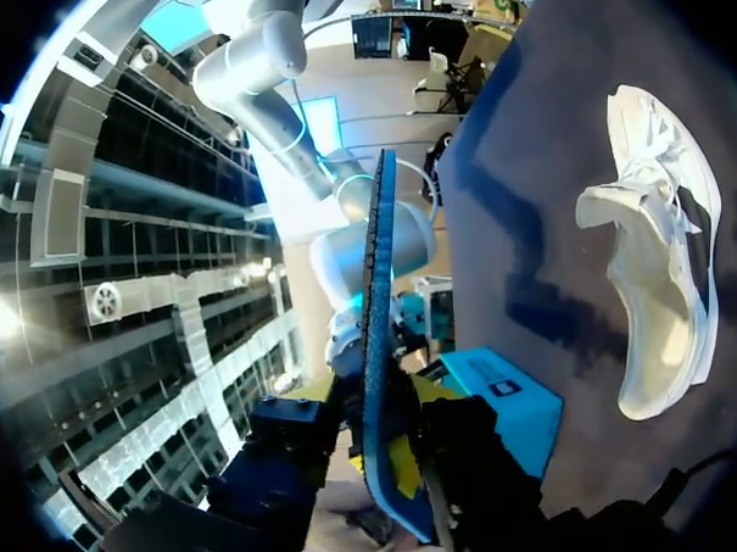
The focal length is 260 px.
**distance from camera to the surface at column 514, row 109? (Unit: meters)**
It's roughly 0.351 m from the lens.

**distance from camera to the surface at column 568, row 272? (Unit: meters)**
It's roughly 0.307 m from the lens.

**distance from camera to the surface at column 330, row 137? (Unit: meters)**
It's roughly 1.584 m from the lens.

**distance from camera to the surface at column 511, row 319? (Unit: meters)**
It's roughly 0.510 m from the lens.

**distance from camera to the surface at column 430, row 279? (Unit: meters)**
It's roughly 2.170 m from the lens.

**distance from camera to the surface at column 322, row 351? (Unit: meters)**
It's roughly 2.628 m from the lens.

